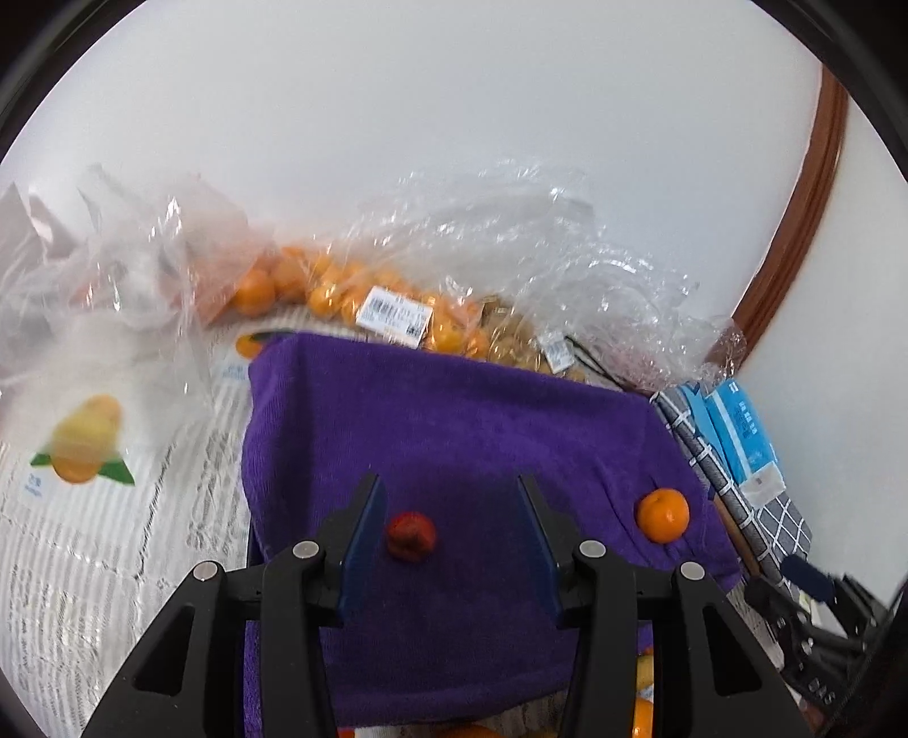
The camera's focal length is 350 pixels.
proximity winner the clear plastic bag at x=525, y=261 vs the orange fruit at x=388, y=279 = The orange fruit
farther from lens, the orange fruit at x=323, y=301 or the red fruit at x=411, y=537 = The orange fruit
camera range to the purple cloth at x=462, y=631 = 140 mm
